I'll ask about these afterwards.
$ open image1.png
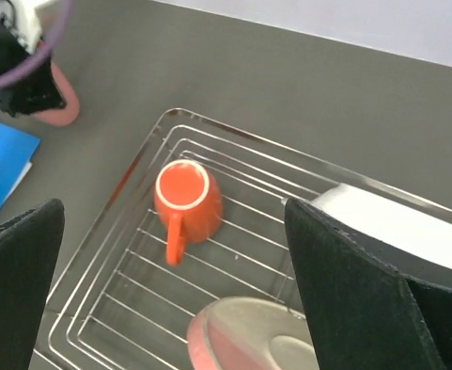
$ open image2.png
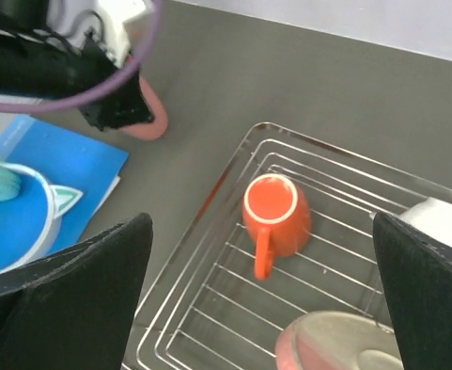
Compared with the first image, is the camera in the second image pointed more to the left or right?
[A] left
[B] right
A
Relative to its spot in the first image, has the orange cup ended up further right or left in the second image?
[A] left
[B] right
B
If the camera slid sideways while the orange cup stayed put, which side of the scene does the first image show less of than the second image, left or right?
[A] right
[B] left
B
